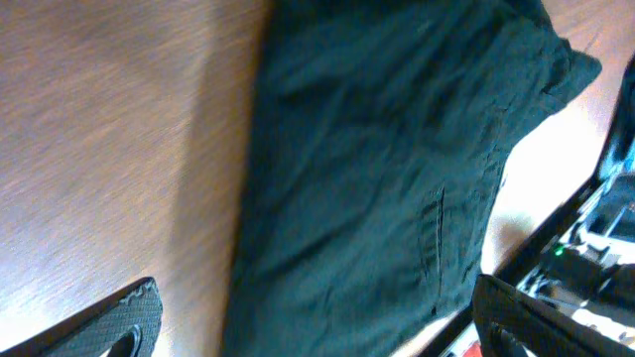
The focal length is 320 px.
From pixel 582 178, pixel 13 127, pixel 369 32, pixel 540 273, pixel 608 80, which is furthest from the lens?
pixel 582 178

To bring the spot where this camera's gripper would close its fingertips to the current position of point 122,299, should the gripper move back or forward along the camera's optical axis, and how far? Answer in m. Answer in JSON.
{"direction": "back", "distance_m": 0.017}

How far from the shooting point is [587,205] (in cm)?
55.2

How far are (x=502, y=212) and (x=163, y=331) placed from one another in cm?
36.7

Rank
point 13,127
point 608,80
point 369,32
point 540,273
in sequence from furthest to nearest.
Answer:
point 540,273 > point 608,80 > point 369,32 > point 13,127

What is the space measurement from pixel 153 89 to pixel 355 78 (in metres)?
0.100

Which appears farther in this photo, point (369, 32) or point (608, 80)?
point (608, 80)

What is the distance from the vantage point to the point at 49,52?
0.101m

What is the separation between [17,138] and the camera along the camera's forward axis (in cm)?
10.5

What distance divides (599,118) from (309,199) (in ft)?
1.616

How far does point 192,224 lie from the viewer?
155mm

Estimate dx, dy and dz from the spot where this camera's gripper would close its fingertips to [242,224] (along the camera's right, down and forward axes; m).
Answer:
(-0.040, -0.010, 0.076)

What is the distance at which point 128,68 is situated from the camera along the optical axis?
11.5 centimetres

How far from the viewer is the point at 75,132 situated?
4.47 inches

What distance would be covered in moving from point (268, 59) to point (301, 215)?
0.282 ft

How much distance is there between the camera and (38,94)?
10.4 cm

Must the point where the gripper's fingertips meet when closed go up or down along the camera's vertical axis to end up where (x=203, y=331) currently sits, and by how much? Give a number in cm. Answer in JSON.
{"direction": "down", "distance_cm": 5.5}

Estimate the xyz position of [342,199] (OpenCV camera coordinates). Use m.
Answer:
(0.015, 0.012, 0.198)

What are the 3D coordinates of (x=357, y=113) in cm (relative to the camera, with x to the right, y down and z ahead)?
(2.2, -3.8, 18.4)

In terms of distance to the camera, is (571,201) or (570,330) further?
(571,201)

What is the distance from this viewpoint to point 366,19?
0.163 metres

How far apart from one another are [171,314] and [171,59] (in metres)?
0.127

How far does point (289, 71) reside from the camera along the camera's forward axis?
15.1 centimetres

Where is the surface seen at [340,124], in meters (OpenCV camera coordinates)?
(0.012, -0.031, 0.180)

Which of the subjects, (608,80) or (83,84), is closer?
(83,84)

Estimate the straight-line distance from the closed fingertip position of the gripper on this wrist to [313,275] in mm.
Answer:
109

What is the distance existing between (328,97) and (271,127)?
0.116 ft
